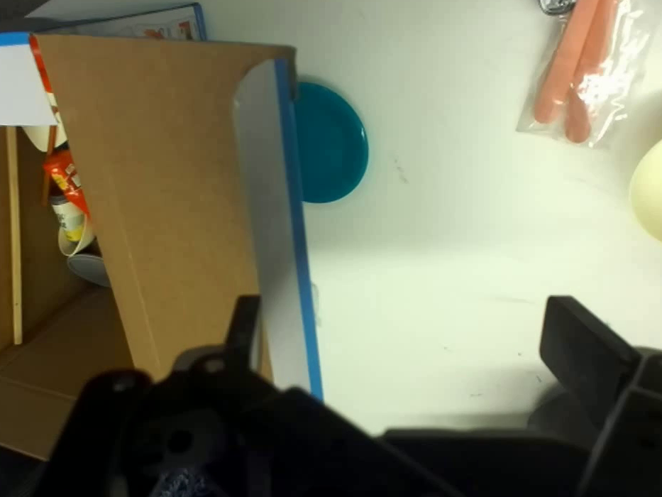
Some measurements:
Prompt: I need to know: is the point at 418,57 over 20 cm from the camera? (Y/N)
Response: Y

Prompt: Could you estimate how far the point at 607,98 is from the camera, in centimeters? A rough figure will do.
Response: about 32 cm

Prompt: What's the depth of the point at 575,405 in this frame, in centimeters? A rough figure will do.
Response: about 43 cm

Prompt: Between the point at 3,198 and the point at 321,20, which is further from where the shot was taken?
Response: the point at 3,198

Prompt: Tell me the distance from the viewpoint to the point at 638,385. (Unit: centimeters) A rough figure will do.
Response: about 11 cm

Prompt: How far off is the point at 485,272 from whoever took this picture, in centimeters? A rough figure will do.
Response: about 42 cm

